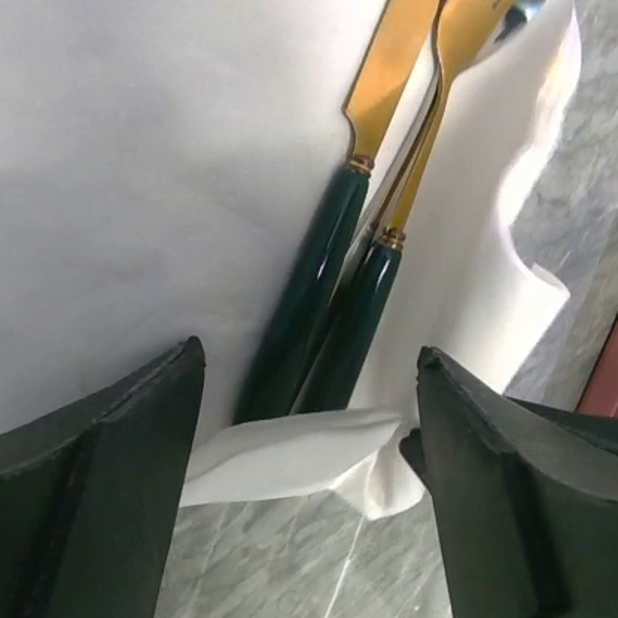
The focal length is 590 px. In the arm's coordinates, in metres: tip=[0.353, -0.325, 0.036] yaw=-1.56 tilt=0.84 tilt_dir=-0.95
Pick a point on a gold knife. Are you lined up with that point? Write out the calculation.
Gold knife: at (283, 356)
Going straight down, the gripper lands at: (259, 325)
Gap right in the image ≈ 0.003 m
Gap up in the image ≈ -0.009 m
Image right, in the arm's axes = (cos(yaw), sin(yaw)) = (cos(-1.56), sin(-1.56)) = (0.011, -1.000)
Image up, in the arm's axes = (-sin(yaw), cos(yaw)) = (1.000, 0.011)
Move = gap right × image right + gap up × image up = 0.003 × (0.011, -1.000) + (-0.009) × (1.000, 0.011) = (-0.009, -0.003) m
New position = tip + move = (0.353, -0.325) + (-0.009, -0.003) = (0.344, -0.328) m
Length of the move = √((-0.009)² + (-0.003)²) = 0.009 m
Lined up (within 0.02 m)? 0.009 < 0.02, so yes
